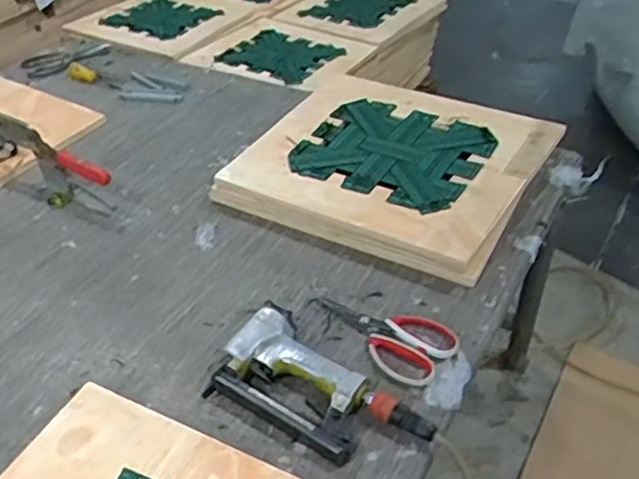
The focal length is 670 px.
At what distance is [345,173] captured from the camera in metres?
1.026

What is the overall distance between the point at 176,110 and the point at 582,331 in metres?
0.989

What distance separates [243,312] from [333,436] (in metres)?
0.237

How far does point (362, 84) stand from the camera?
3.982ft

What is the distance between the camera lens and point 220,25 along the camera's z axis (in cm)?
203.1

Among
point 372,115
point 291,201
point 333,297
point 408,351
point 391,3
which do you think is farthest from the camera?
point 391,3

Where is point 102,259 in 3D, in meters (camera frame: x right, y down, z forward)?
(-0.315, 0.029, 0.973)

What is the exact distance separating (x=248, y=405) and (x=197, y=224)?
37.0cm

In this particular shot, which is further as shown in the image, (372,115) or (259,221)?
(372,115)

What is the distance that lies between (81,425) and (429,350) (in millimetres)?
404

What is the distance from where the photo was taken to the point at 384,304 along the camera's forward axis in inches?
34.67

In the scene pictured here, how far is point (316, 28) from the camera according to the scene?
198.1 centimetres

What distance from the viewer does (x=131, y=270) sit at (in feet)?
3.132

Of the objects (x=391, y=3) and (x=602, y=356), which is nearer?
(x=602, y=356)

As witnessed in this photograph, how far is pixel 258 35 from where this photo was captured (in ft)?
6.506

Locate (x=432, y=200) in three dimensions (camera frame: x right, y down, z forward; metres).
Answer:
(0.161, -0.055, 0.959)

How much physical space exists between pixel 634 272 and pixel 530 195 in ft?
2.399

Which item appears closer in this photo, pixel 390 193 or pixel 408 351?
pixel 408 351

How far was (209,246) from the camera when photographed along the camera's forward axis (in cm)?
99.1

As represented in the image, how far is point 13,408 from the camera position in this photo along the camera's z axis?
0.767 m

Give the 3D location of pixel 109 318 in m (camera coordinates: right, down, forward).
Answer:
(-0.272, 0.103, 0.868)

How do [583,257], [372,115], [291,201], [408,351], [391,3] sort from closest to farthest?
[408,351] < [291,201] < [372,115] < [583,257] < [391,3]

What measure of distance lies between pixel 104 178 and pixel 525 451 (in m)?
0.918
